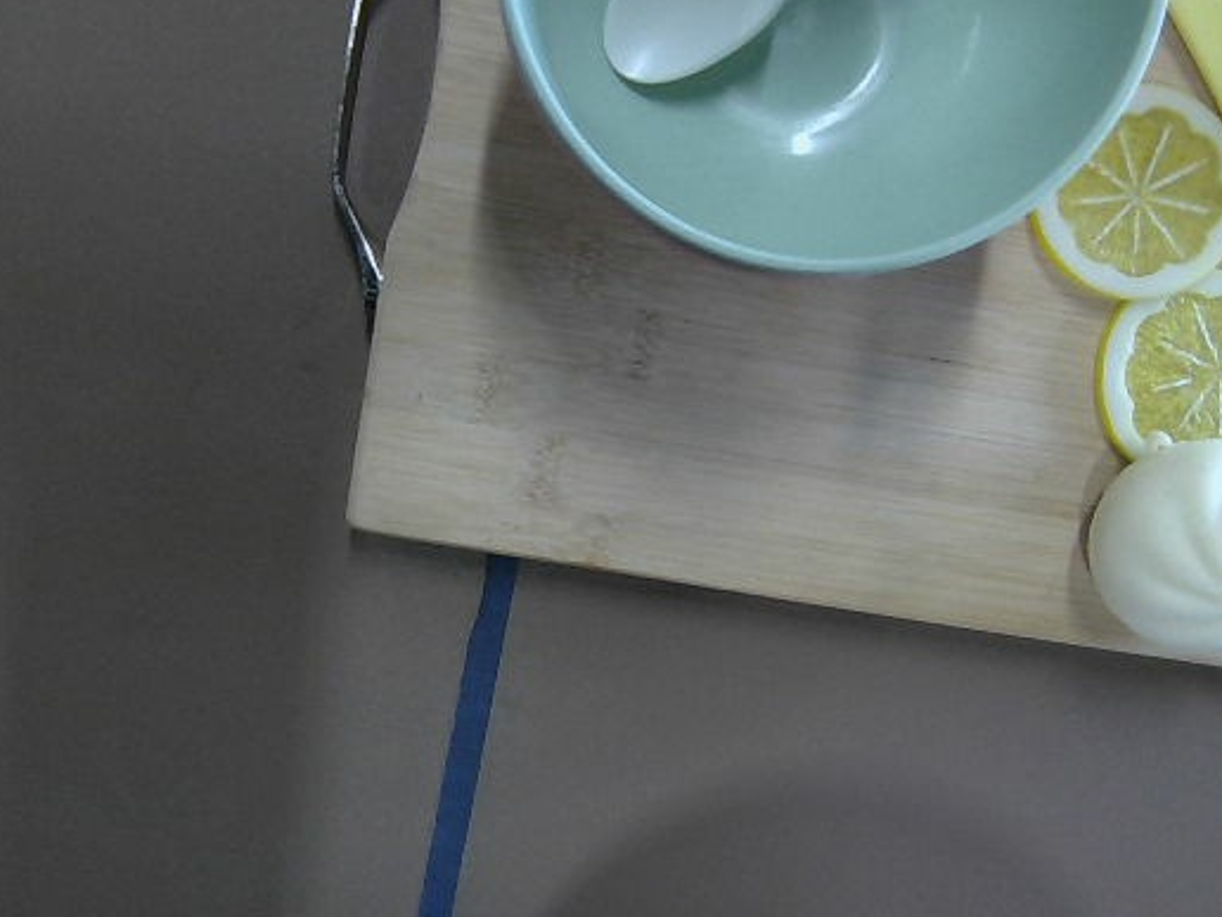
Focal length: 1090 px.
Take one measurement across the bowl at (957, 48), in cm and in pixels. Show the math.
Real size ≈ 12.4 cm
Edge pixels: (529, 82), (1137, 82)
Apparent size = 1137 − 529 = 608 px
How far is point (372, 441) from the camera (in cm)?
29.3
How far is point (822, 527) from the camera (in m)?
0.31
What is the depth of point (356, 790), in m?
0.31
